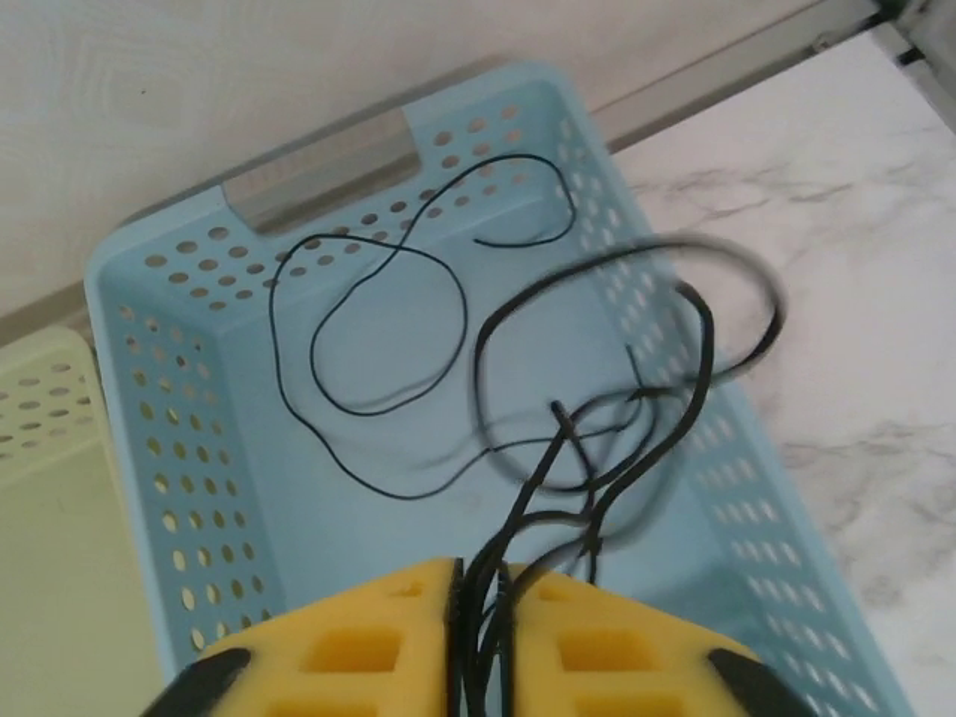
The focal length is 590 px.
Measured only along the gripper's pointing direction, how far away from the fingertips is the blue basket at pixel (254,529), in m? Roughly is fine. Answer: 0.14
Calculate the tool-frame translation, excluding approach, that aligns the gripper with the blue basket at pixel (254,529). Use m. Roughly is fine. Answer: 0.10 left, 0.11 down
